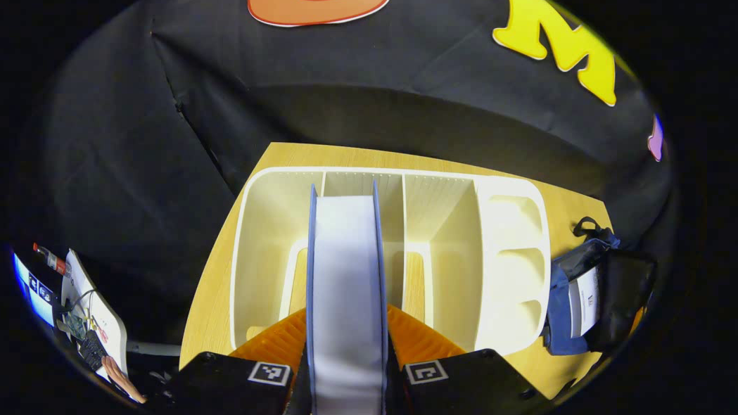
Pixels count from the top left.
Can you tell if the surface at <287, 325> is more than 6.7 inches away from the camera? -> no
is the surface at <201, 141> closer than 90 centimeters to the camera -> yes
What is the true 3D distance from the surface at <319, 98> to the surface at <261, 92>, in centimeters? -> 13.1 centimeters
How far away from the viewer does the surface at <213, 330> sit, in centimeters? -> 25.5 centimeters
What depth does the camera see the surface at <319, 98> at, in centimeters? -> 39.2 centimeters
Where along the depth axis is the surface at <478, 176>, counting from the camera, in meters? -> 0.228 meters
